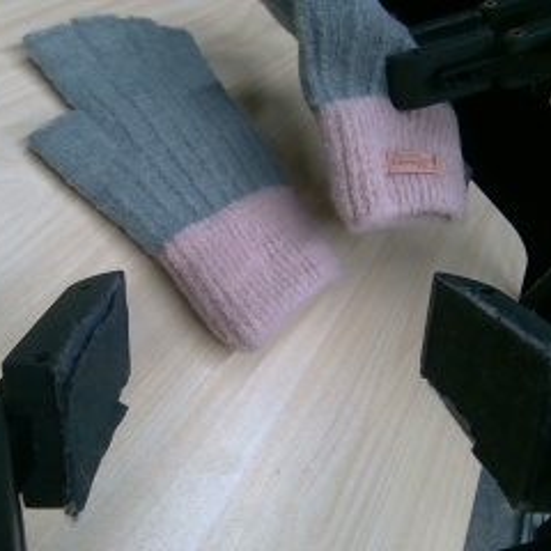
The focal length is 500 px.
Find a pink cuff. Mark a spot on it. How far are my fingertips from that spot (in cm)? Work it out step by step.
Where the fingertips would meet: pixel (276, 308), depth ≈ 11.4 cm
Pink cuff: pixel (249, 260), depth ≈ 19.8 cm
Ahead = object depth - fingertip depth = 19.8 - 11.4 = 8.4 cm
Right of the fingertips ≈ -0.4 cm
Down from the fingertips ≈ -1.3 cm
Total distance = √(ahead² + right² + down²) = √(8.4² + (-0.4)² + (-1.3)²) = 8.5 cm
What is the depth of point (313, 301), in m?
0.232
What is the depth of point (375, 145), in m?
0.205
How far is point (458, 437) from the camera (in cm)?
24.5
